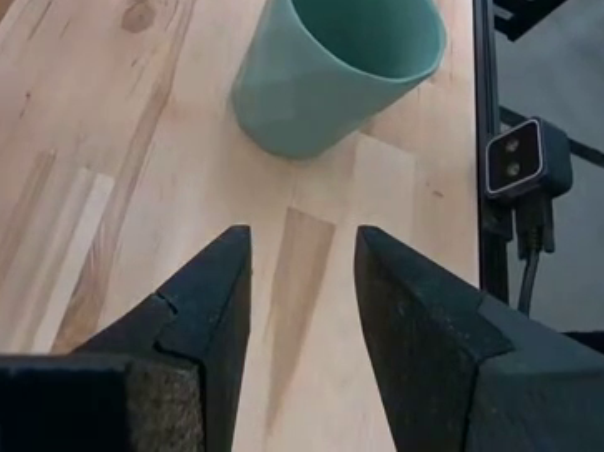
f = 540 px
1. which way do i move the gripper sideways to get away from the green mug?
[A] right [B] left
B
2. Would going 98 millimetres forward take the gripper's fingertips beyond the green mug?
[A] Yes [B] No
B
